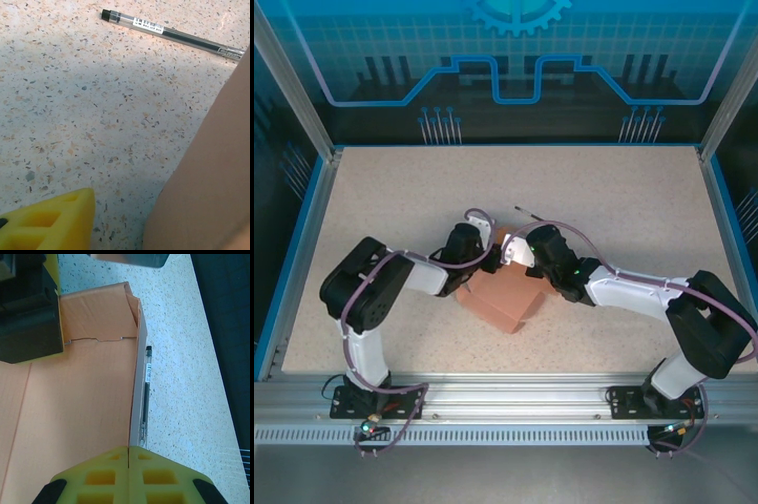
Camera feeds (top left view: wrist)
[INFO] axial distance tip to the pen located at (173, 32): 12 centimetres
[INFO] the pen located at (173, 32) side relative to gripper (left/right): right
